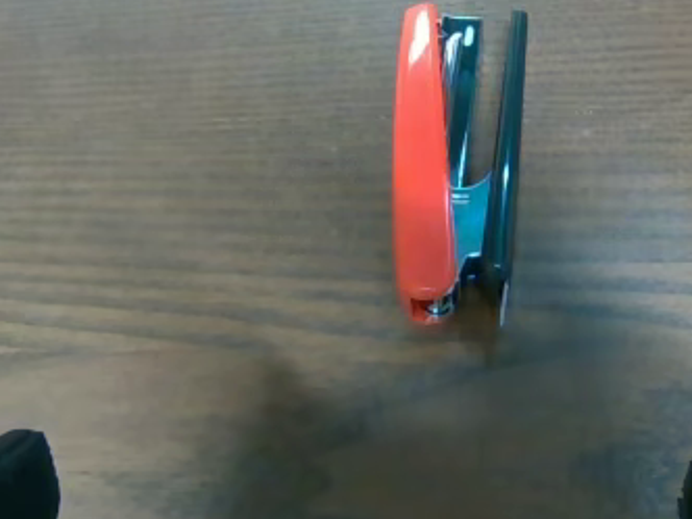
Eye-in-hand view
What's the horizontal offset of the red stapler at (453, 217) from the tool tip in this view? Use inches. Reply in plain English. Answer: The side-to-side move that centers the gripper on the red stapler at (453, 217) is 1.0 inches right.
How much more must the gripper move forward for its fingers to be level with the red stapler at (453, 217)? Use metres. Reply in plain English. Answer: The red stapler at (453, 217) lies ahead of the gripper tips, along the gripper axis, by 0.091 metres.
